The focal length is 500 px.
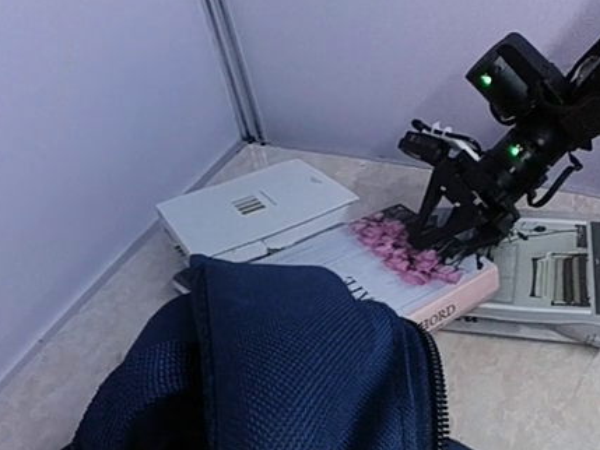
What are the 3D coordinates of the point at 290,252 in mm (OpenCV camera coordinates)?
(-11, 30, 540)

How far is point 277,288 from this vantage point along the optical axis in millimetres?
104

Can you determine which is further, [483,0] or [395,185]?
[395,185]

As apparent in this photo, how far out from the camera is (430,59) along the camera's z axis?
67.8 cm

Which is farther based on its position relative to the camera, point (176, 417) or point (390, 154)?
point (390, 154)

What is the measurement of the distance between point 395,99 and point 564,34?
28.7 centimetres

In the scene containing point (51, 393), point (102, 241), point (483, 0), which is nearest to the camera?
point (51, 393)

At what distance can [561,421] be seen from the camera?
14.95 inches

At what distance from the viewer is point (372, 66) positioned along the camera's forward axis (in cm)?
73.3

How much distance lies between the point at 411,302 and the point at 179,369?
14.24 inches

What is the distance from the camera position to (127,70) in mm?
664

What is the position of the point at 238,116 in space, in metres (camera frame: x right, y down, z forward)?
(-0.115, -0.204, 0.911)

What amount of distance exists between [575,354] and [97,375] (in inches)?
20.52

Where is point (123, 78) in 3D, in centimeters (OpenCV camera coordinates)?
(-25.2, -21.2, 66.0)

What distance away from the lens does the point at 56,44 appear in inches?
21.69

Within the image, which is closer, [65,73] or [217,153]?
[65,73]

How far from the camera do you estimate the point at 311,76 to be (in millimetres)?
802

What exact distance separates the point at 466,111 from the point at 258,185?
33.1 centimetres

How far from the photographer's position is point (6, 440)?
463 mm

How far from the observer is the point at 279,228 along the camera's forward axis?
57.0cm

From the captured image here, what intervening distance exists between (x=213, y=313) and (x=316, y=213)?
0.495 metres

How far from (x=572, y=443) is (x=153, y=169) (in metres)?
0.670

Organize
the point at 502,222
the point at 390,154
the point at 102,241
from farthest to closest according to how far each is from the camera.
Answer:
the point at 390,154, the point at 102,241, the point at 502,222
